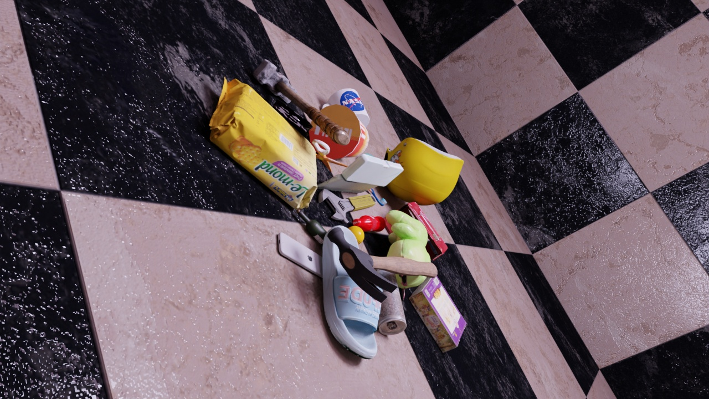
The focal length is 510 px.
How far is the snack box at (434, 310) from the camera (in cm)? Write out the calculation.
Endpoints: (420, 285), (458, 345)
Real size: about 16.8 cm
Apparent size = sqrt((458 - 420)^2 + (345 - 285)^2) = 71 px
Depth = focal length * real size / apparent size = 510 * 16.8 / 71 = 120.7 cm
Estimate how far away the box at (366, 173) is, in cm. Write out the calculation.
Endpoints: (317, 186), (402, 166)
Real size: about 19.1 cm
Apparent size = sqrt((402 - 317)^2 + (186 - 166)^2) = 87 px
Depth = focal length * real size / apparent size = 510 * 19.1 / 87 = 112.0 cm
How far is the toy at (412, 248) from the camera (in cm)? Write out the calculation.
Endpoints: (399, 210), (409, 288)
Real size: about 17.5 cm
Apparent size = sqrt((409 - 399)^2 + (288 - 210)^2) = 79 px
Depth = focal length * real size / apparent size = 510 * 17.5 / 79 = 113.0 cm
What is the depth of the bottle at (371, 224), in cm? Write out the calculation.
Endpoints: (352, 223), (385, 223)
Real size: about 7.6 cm
Apparent size = 385 - 352 = 33 px
Depth = focal length * real size / apparent size = 510 * 7.6 / 33 = 117.5 cm
